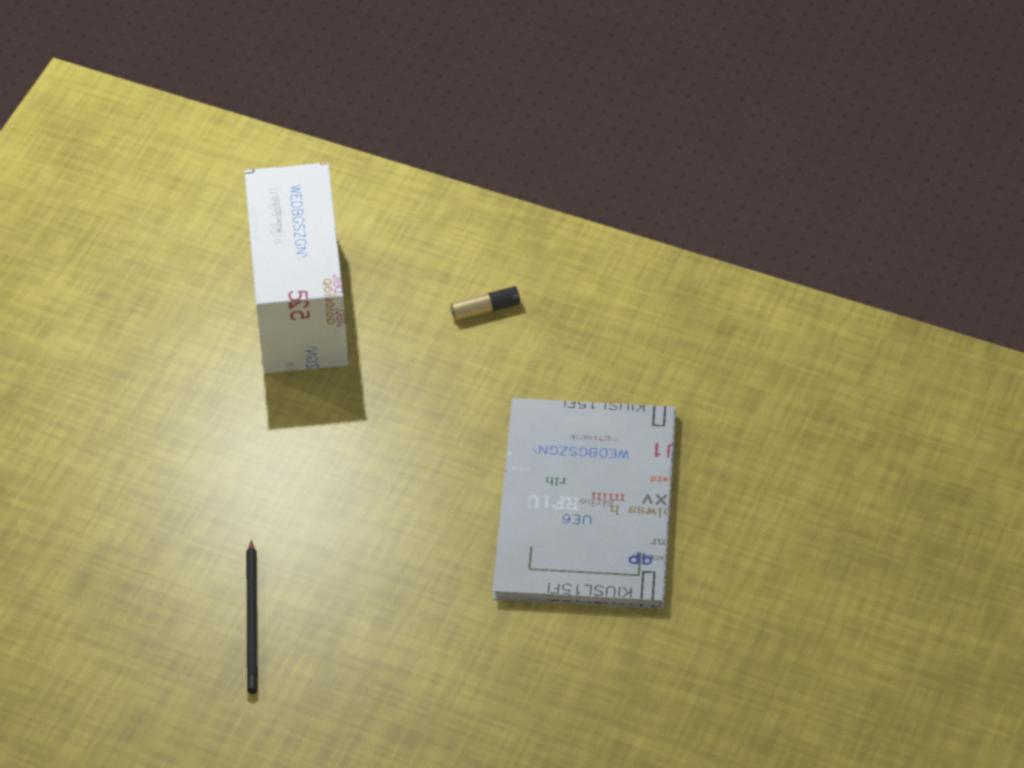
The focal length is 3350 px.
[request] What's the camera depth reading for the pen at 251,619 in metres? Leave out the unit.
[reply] 2.27
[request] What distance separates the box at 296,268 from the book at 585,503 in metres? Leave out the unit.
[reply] 0.27
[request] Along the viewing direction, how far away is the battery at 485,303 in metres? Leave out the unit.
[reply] 2.45
